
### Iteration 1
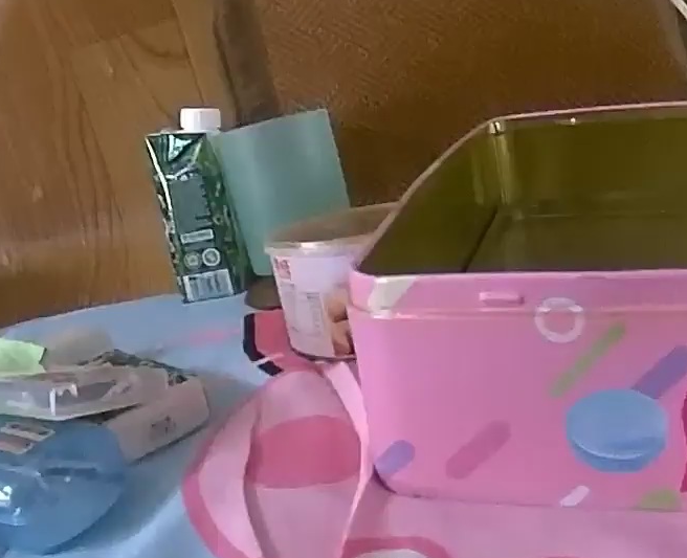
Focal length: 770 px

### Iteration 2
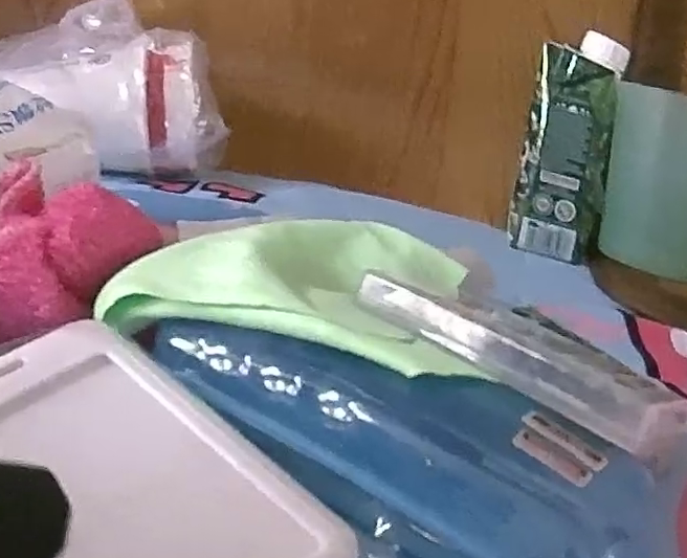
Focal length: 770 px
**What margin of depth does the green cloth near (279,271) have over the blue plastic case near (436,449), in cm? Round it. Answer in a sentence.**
With the blue plastic case near (436,449) set to zero depth, the green cloth near (279,271) sits at 5 cm.

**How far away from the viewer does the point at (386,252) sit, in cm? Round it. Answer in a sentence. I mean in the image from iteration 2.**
Along the camera's viewing axis, the point at (386,252) is 26 cm out.

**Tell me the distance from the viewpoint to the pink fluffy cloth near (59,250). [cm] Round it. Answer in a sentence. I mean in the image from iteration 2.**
The pink fluffy cloth near (59,250) appears at a camera distance of 22 cm.

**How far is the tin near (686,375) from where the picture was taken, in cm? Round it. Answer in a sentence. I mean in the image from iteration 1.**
Judging by eye, the tin near (686,375) is 19 cm from the camera.

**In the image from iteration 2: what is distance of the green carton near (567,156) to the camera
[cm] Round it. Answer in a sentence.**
The green carton near (567,156) lies at roughly 42 cm from the camera.

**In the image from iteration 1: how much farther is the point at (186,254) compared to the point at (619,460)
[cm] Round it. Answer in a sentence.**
The depth gap between the point at (619,460) and the farther point at (186,254) is 32 cm.

